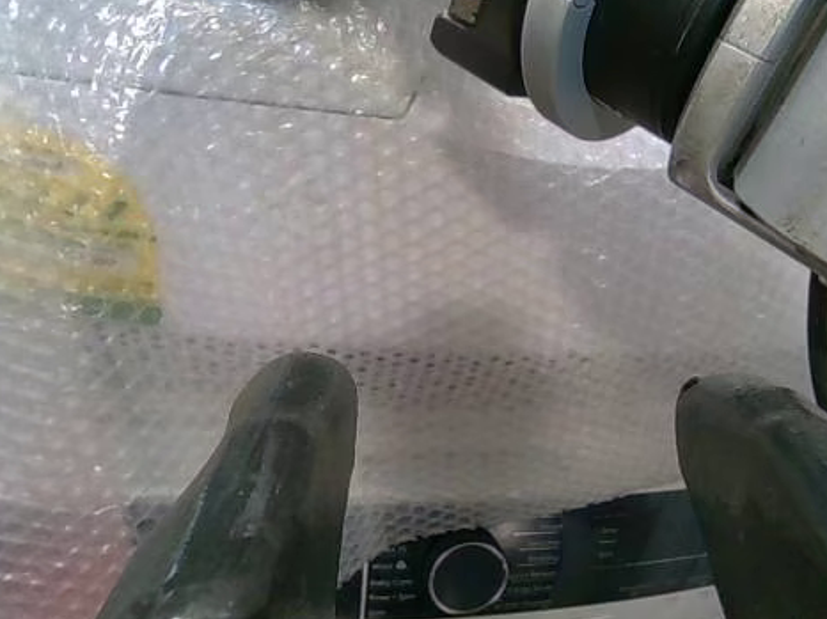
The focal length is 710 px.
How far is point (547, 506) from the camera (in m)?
0.431
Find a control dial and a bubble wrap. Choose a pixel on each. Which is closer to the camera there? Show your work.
Control dial: pixel (471, 566), depth ~ 42.4 cm
Bubble wrap: pixel (183, 180), depth ~ 24.9 cm
Compare the depths: 24.9 < 42.4
Closer: bubble wrap
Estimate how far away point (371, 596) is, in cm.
42.8
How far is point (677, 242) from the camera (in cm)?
30.1
